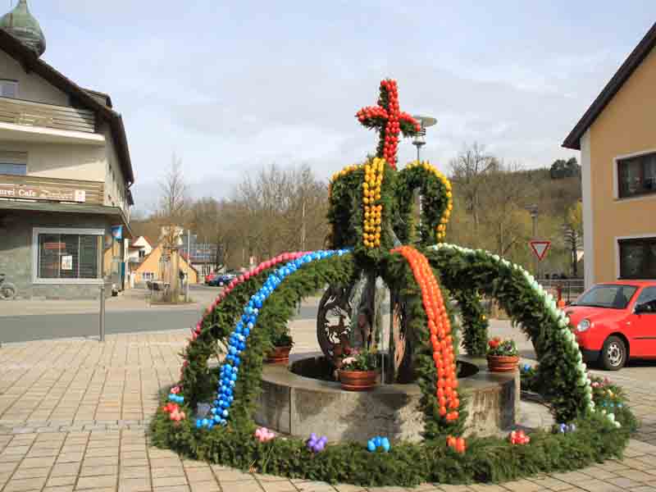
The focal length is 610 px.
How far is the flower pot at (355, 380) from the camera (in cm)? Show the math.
Edges: (338, 380), (376, 381)
True size ≈ 34.1 cm
Apparent size = √((376 - 338)² + (381 - 380)²) = 38 px
Distance from the camera = focal length · true size / apparent size = 610 · 34.1 / 38 = 547.4 cm
